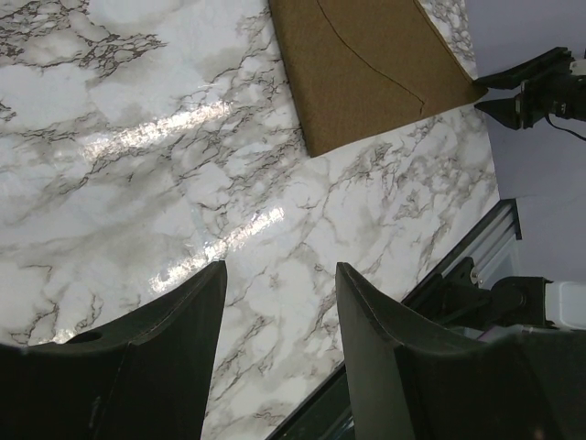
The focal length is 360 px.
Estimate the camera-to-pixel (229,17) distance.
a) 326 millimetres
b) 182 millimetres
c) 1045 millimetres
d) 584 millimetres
a

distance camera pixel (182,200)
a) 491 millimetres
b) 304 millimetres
b

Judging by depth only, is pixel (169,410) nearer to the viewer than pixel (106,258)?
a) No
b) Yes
b

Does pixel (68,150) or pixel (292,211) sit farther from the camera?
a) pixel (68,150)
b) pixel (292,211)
b

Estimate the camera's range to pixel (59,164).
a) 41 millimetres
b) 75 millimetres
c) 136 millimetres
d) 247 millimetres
d

